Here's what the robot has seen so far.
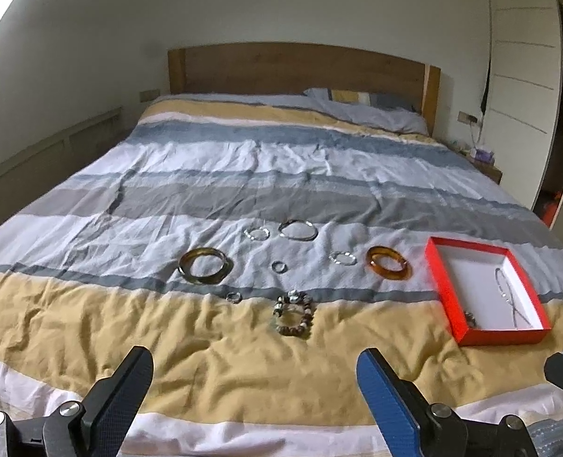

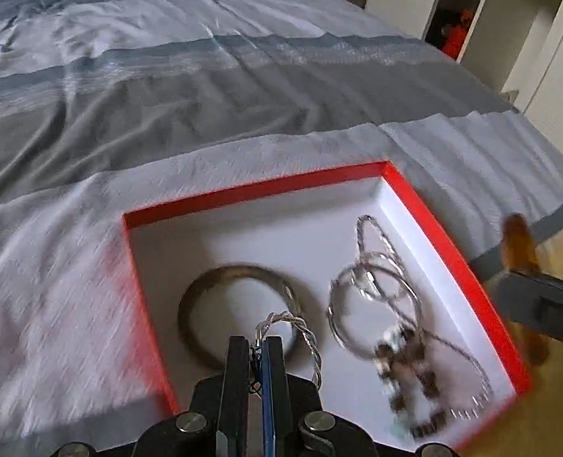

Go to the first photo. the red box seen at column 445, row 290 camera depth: 37.4 cm
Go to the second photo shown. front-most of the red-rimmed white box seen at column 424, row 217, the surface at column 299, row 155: the red-rimmed white box seen at column 424, row 217
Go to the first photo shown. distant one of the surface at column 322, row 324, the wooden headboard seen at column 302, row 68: the wooden headboard seen at column 302, row 68
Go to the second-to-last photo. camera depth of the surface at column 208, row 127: 125.6 cm
